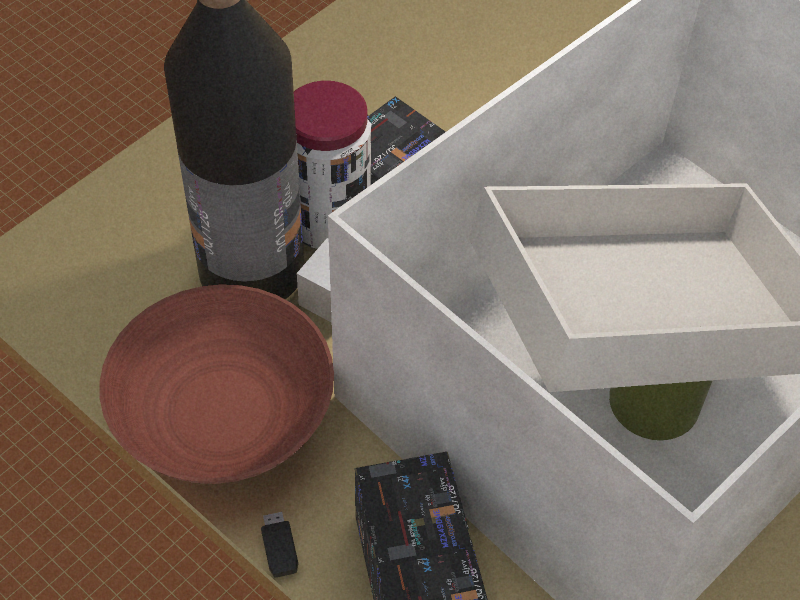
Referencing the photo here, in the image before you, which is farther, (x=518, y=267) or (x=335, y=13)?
(x=335, y=13)

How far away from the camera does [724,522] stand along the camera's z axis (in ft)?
2.662

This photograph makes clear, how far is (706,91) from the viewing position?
1.114 metres

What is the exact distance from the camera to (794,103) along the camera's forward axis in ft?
3.436

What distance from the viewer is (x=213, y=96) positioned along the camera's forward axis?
886 millimetres

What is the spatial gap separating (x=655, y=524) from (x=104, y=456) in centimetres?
126.5

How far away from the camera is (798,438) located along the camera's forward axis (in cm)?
81.9

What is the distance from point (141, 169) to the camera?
1165 millimetres

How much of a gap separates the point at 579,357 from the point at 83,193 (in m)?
0.515

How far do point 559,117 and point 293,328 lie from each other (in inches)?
10.23

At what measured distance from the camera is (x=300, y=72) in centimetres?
123.9

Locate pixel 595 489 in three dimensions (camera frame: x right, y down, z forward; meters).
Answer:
(0.117, 0.114, 0.793)

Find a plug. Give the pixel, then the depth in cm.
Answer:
(279, 545), 94.6 cm

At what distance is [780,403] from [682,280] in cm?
14.7

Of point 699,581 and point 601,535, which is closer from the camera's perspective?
point 601,535

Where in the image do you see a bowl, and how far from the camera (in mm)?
(216,383), 1031 mm

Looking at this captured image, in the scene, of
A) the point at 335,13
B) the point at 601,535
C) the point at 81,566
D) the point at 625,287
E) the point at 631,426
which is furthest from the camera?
the point at 81,566

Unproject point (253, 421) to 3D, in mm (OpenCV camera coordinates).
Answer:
(-112, 93, 1011)

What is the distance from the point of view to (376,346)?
0.915 meters
